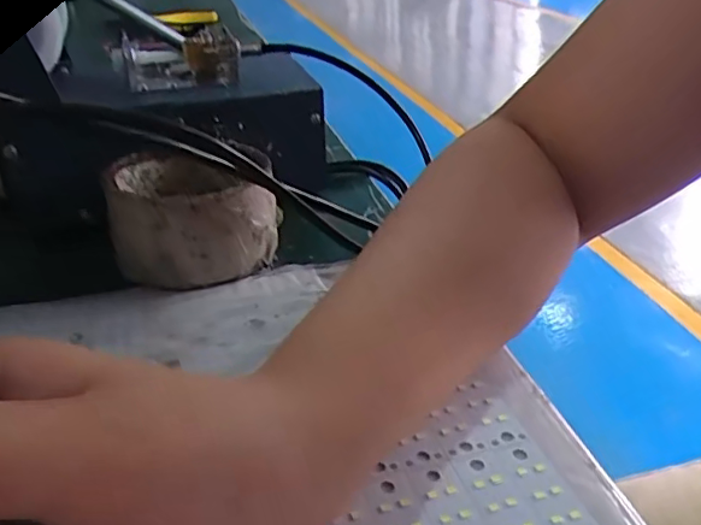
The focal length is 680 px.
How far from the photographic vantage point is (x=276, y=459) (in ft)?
0.53

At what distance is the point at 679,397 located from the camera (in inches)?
52.41

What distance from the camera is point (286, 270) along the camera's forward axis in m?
0.34

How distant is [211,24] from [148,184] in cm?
63.1

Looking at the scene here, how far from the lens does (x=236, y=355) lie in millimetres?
284

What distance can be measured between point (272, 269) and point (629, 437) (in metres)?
1.17

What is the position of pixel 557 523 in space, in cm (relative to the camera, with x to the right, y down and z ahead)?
(6.3, 8.0, 20.9)

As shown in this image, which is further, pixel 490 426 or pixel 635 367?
pixel 635 367

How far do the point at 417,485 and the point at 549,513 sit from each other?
0.137ft

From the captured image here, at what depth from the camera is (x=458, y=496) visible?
0.717 ft

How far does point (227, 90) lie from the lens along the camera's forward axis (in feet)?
1.26

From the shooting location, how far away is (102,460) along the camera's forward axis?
13.0 centimetres

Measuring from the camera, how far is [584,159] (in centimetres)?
31.0

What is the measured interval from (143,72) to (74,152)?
74 mm

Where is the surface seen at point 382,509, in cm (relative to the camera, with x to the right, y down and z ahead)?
(1.0, 7.8, 21.5)

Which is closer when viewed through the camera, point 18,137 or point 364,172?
point 18,137

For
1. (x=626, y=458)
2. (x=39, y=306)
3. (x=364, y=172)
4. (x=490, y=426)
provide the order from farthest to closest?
1. (x=626, y=458)
2. (x=364, y=172)
3. (x=39, y=306)
4. (x=490, y=426)

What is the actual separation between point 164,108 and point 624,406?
3.955ft

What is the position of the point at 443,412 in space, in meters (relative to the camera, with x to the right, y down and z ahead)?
(0.034, 0.055, 0.252)

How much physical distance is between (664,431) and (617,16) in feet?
3.93

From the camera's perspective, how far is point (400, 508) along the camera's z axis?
0.21 meters

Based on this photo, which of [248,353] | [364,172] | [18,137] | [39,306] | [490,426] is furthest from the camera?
[364,172]

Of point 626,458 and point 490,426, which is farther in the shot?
point 626,458
